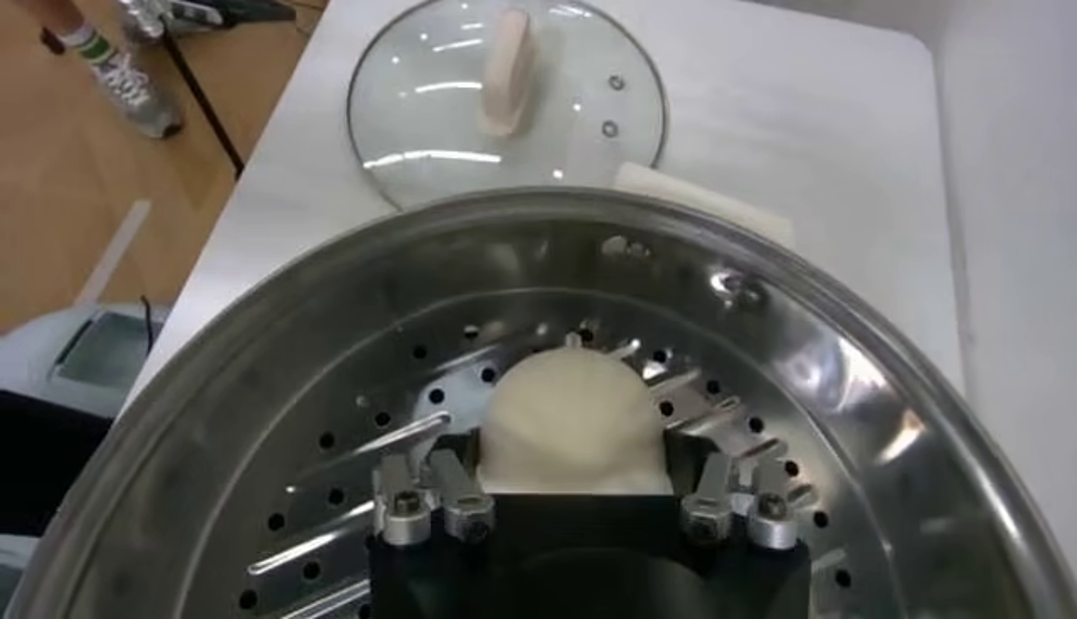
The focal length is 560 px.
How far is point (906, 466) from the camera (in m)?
0.201
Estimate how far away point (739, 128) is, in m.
0.511
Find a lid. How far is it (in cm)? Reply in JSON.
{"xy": [443, 106], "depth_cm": 49.7}
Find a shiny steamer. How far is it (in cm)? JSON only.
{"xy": [842, 379], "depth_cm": 20.9}
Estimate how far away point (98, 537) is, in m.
0.161
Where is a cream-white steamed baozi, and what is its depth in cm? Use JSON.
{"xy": [566, 404], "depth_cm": 23.6}
